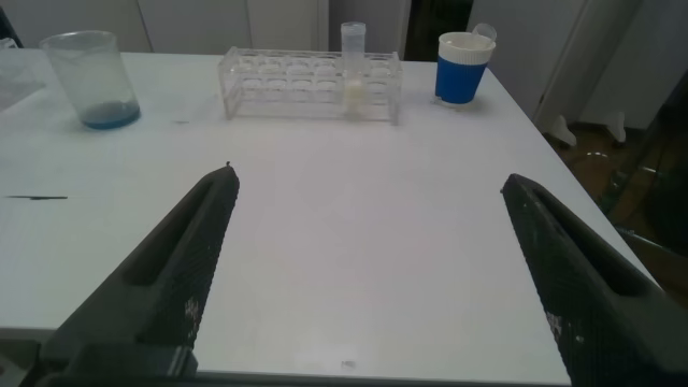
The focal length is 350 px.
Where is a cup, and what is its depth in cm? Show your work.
Location: (82, 52)
Edge pixels: (74, 32), (107, 128)
Size in pixels = √((107 − 74)² + (128 − 32)²) = 102 px
True size ≈ 12.1 cm
Distance = focal length × true size / size in pixels = 350 × 12.1 / 102 = 41.5 cm
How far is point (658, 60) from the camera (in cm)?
161.1
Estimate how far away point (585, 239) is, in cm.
8.6
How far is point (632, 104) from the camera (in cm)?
175.4
